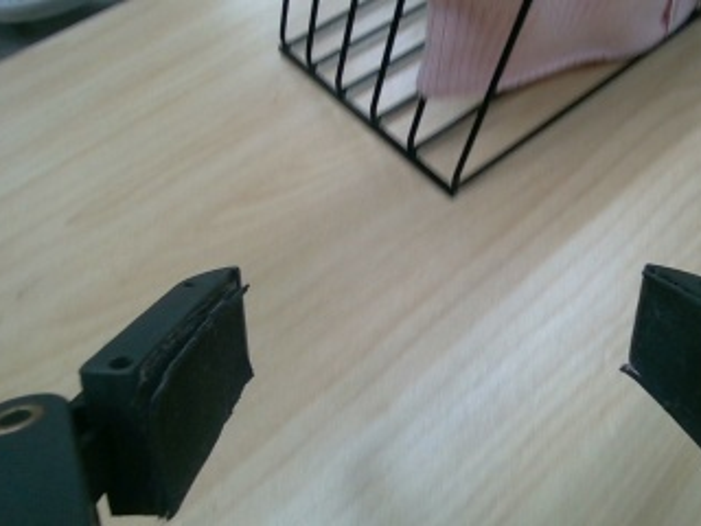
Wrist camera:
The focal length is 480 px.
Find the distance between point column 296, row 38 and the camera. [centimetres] 29.8 centimetres from the camera.
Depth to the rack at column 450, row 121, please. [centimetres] About 24.3 centimetres from the camera.
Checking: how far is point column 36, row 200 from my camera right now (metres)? It's about 0.265 metres away.
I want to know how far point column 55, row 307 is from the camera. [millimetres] About 225 millimetres.
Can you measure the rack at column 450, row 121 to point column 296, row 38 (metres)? Just about 0.121 metres.
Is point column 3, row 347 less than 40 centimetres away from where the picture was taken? Yes.
